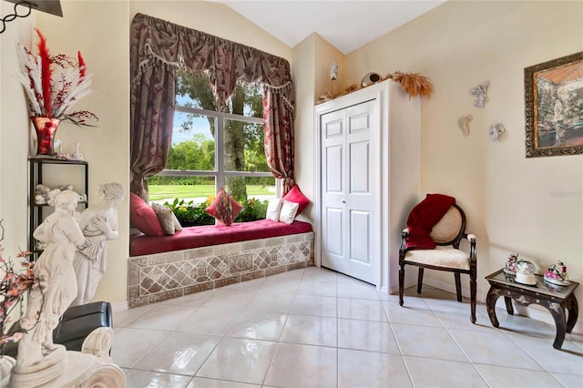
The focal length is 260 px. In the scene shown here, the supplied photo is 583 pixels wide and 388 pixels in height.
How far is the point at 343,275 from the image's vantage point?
10.7 ft

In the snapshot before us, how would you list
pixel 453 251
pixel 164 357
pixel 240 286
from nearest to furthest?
pixel 164 357, pixel 453 251, pixel 240 286

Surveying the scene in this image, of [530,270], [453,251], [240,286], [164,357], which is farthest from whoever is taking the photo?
[240,286]

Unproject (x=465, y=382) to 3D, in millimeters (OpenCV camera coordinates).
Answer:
(999, 1083, 1483)

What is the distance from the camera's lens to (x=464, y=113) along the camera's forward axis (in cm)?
264

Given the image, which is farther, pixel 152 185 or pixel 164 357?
pixel 152 185

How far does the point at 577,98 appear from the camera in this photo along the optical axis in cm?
198

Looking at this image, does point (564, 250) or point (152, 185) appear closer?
point (564, 250)

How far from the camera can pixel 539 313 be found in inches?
86.0

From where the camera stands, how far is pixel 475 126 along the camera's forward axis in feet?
8.38

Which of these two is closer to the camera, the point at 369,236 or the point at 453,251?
the point at 453,251

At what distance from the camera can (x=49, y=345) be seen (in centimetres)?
86

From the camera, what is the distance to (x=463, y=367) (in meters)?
1.61

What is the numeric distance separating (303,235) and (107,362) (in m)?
2.73

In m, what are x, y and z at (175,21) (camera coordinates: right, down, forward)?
(-1.36, -2.01, 3.02)

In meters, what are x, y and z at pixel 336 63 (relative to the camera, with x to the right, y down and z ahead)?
(0.67, -1.94, 3.85)

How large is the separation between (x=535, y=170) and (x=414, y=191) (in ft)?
3.36

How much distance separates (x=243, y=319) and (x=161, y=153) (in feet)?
6.64

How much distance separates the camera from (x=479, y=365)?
163 centimetres

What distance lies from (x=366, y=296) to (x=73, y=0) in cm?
375

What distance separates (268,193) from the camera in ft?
13.1

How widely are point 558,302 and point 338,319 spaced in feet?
5.04

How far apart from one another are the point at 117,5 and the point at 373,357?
352 cm
